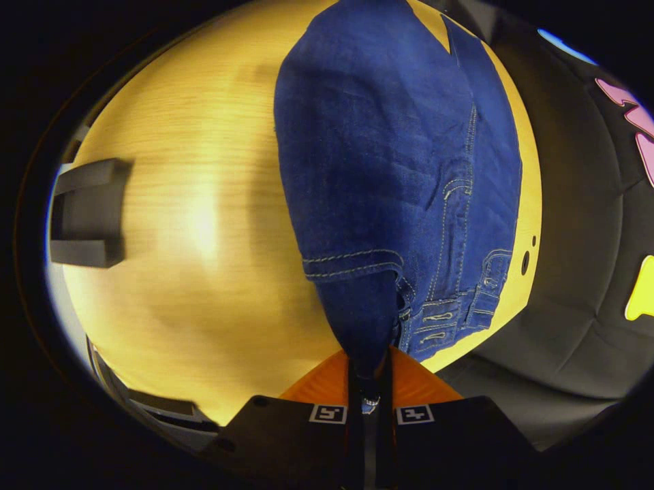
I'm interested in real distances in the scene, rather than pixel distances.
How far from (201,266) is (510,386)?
2.497 feet

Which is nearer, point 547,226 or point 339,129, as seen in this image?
point 339,129

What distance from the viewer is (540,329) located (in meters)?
0.315

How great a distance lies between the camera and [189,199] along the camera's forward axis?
0.318 ft

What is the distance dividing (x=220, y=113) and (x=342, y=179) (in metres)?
0.088

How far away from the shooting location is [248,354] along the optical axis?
0.125m

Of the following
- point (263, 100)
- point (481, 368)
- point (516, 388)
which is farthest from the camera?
point (481, 368)

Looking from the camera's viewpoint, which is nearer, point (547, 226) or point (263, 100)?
point (263, 100)

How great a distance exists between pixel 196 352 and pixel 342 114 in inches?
7.69

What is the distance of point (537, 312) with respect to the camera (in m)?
0.340

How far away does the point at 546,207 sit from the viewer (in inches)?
12.72

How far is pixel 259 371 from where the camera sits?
0.424 ft

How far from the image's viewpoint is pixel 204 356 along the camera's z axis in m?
0.112

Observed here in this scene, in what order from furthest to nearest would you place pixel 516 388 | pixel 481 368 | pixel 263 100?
1. pixel 481 368
2. pixel 516 388
3. pixel 263 100

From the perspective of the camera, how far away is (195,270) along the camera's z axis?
106 millimetres

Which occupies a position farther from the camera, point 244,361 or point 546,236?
point 546,236

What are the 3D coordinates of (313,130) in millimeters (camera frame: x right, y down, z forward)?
(-10, -72, 106)

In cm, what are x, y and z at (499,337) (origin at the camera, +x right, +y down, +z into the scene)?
(50.3, 32.4, 44.5)

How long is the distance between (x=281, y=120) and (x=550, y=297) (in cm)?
64.8

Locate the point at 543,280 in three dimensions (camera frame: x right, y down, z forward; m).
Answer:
(0.539, 0.100, 0.338)

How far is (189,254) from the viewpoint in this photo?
0.103 m

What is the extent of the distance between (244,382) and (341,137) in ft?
0.660

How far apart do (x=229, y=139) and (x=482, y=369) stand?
79.4 cm
